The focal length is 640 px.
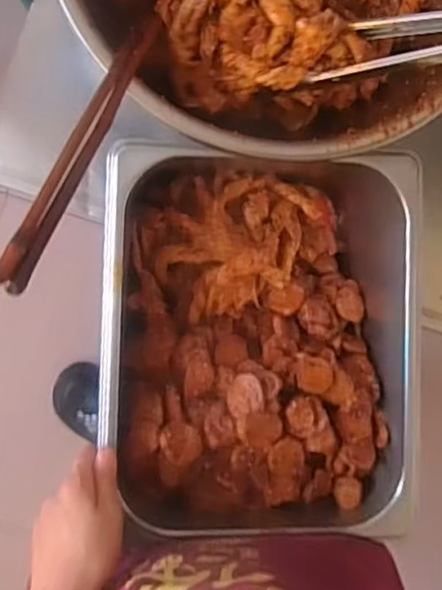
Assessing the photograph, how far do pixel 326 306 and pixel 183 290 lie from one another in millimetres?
134

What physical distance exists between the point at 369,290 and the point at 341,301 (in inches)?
1.21

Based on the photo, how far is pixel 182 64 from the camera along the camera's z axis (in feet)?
1.727

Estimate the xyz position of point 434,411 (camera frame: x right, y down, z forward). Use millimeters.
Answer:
(441, 228, 1433)

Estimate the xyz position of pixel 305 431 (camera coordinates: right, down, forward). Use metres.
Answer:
(0.069, 0.107, 0.567)

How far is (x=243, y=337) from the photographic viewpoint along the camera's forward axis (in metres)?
0.605

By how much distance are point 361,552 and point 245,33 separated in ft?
1.407

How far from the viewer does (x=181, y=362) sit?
22.68 inches

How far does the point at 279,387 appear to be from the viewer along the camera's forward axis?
0.564 m

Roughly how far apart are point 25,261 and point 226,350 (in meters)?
0.302

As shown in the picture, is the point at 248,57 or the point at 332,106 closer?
the point at 248,57

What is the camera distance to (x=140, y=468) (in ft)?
1.849

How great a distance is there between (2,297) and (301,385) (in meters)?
0.771

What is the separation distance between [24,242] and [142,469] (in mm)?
306

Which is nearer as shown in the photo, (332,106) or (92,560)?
(92,560)

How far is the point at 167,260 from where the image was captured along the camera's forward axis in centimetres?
58.8

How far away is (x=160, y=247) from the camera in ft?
1.953

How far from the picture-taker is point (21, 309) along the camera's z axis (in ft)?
3.986

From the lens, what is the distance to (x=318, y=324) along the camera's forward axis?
1.986 feet

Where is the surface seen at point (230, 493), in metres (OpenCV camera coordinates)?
(0.006, 0.159, 0.576)
